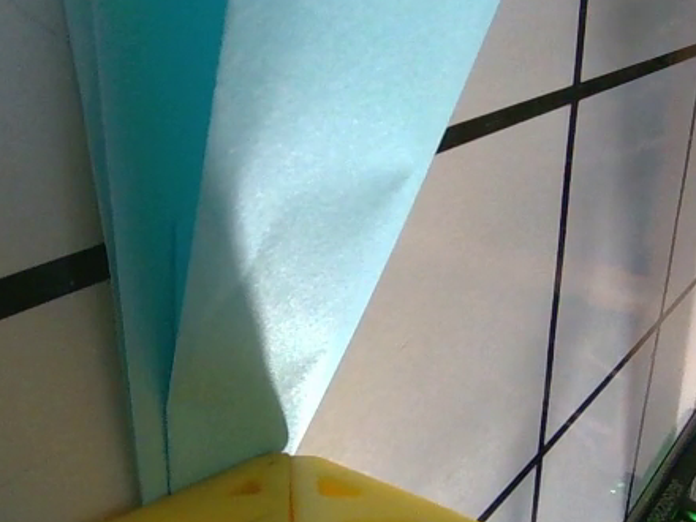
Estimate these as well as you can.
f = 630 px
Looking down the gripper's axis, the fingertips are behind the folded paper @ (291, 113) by 0.4 in.
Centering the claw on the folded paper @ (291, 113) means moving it 0.0 in right and 2.1 in up.
